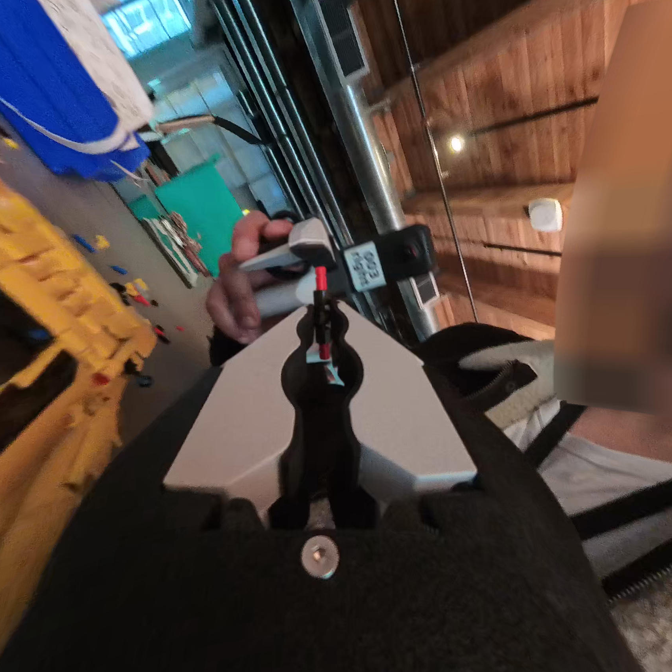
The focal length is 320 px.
The surface at 661,629 and the surface at 353,571 differ in depth, and the closer of them is the surface at 353,571.
Between the surface at 430,224 and the surface at 75,366, the lens is nearest to the surface at 75,366.
Out of the surface at 239,284 and the surface at 434,324, closest to the camera is the surface at 239,284.
Measured from the camera, the surface at 442,35 is 286.0cm away.
